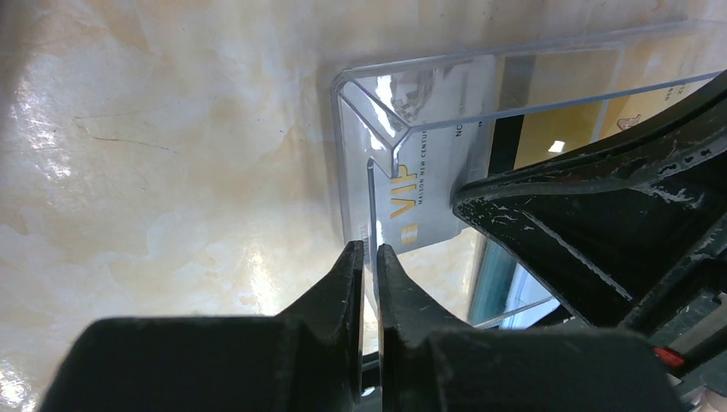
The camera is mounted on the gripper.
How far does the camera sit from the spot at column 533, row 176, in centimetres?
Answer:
13.7 centimetres.
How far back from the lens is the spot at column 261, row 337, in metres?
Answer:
0.032 metres.
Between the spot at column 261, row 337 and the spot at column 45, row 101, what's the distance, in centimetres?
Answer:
12.6 centimetres.
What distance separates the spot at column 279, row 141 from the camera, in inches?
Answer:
5.7 inches.
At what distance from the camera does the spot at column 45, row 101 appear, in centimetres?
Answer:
11.0 centimetres.
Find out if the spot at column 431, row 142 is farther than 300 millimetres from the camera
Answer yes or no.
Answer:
No.
